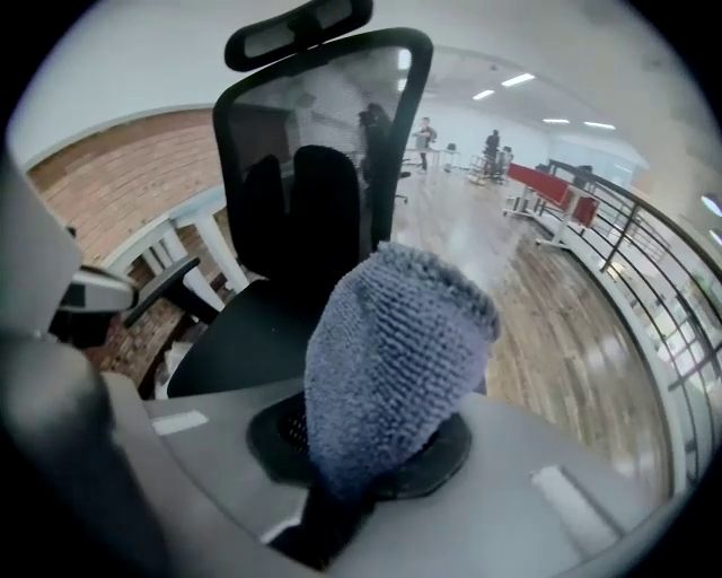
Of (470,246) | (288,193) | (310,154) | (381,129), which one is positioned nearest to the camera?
(381,129)

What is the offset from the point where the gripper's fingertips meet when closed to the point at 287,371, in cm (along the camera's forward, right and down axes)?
(19.3, -14.4, 11.4)

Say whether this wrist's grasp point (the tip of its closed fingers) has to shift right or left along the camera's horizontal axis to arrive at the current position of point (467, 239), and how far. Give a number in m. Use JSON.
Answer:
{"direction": "right", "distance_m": 1.047}

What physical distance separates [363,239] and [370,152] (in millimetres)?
157

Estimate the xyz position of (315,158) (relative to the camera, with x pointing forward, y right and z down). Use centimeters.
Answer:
(26.7, -9.0, -23.7)

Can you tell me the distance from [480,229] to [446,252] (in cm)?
75.1

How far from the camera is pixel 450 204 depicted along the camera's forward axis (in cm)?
228.2

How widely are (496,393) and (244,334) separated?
0.993 m

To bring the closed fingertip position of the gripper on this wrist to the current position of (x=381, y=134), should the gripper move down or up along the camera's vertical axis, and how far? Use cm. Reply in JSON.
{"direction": "up", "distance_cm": 30.0}

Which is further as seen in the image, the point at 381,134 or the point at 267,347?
the point at 267,347

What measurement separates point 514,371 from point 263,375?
1.039 meters

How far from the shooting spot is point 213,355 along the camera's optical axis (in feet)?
1.025

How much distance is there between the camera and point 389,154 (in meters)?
0.235

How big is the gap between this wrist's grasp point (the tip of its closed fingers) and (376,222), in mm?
257

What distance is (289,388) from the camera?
0.073m

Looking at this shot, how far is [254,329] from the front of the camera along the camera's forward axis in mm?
376

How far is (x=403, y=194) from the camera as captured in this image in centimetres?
255.0

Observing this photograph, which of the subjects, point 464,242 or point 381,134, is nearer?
point 381,134

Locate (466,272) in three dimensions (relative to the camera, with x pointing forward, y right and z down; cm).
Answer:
(119.4, 78.4, -10.8)

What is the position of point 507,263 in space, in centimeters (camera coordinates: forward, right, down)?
(123.8, 125.5, -20.3)

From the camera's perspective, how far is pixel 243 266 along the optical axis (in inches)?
56.38

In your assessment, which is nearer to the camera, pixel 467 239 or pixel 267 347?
pixel 267 347

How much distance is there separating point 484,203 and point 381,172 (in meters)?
3.149

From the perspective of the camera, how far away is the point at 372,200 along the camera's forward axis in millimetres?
280

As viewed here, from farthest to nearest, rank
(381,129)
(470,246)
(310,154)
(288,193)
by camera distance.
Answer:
1. (470,246)
2. (288,193)
3. (310,154)
4. (381,129)

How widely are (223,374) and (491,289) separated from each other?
143.1 cm

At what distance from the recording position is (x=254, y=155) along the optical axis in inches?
11.26
